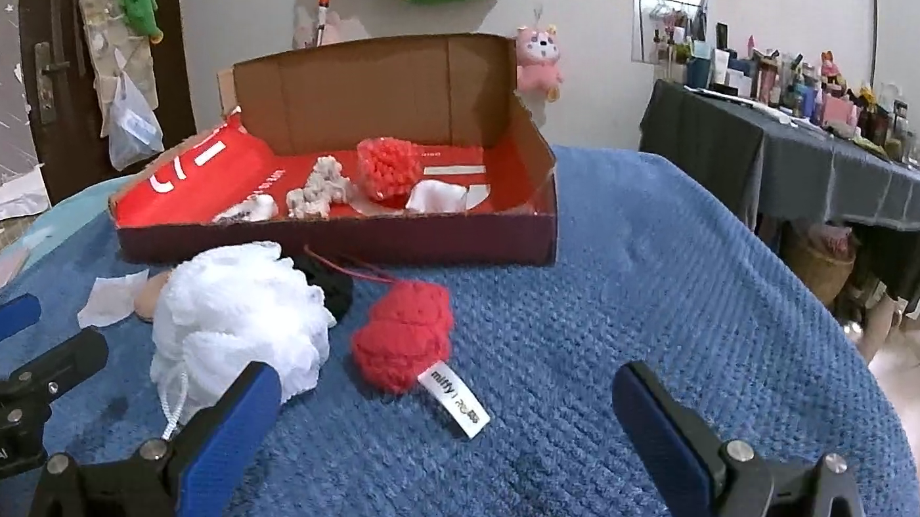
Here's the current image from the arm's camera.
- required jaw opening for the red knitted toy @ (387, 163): 5.0 centimetres
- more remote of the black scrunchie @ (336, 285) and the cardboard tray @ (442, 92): the cardboard tray
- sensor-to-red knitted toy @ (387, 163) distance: 31.2 centimetres
